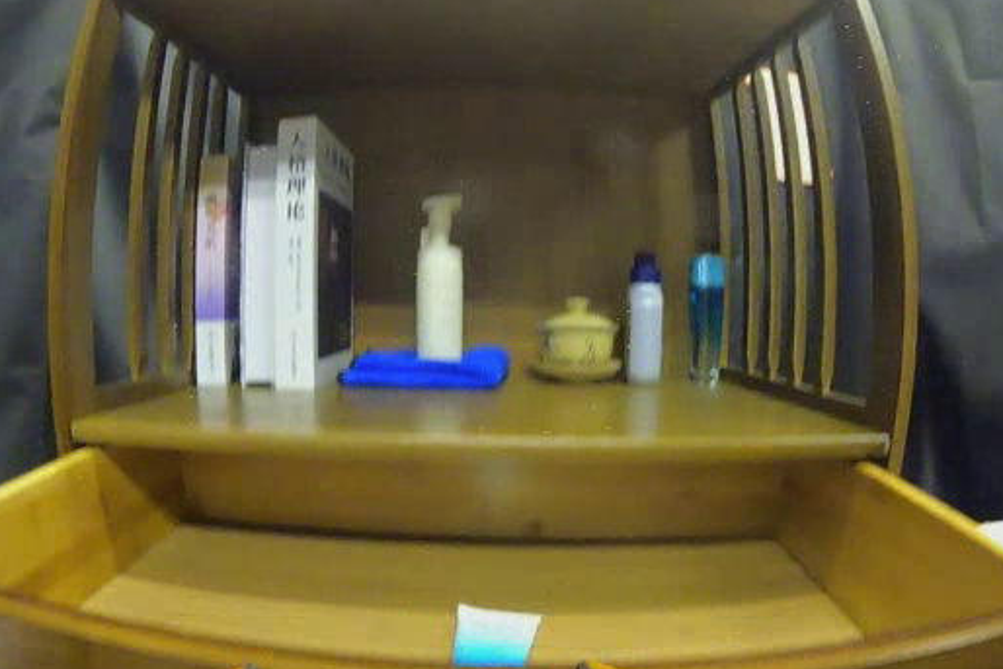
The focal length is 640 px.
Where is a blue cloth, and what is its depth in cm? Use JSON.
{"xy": [385, 369], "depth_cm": 56.2}
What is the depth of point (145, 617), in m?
0.34
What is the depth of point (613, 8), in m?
0.41
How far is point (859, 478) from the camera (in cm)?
33.4
